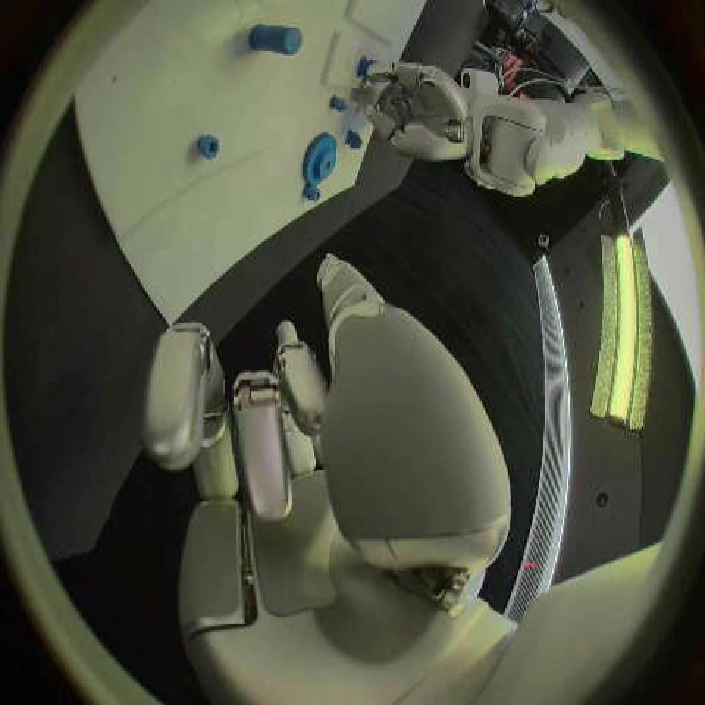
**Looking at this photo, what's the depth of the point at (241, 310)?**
Approximately 310 mm.

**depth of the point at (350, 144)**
Approximately 244 mm.

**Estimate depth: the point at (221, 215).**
Approximately 156 mm.

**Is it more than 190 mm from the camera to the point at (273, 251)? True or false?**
True.

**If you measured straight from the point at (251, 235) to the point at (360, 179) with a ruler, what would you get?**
Approximately 297 mm.

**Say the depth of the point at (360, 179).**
Approximately 385 mm.

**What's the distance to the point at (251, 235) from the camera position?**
Approximately 220 mm.

